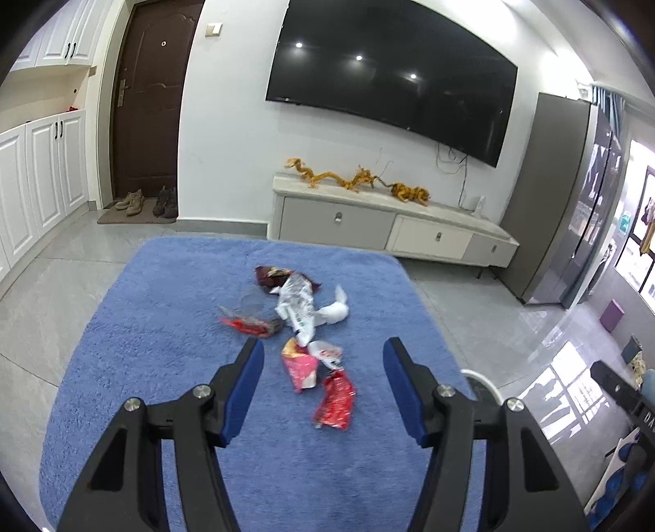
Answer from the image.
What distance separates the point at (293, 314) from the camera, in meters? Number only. 0.325
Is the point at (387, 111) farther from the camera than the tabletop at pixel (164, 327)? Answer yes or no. yes
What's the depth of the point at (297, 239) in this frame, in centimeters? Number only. 124.8
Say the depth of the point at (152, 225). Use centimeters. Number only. 140.4
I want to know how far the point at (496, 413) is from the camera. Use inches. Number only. 2.5
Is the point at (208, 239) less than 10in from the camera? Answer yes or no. no
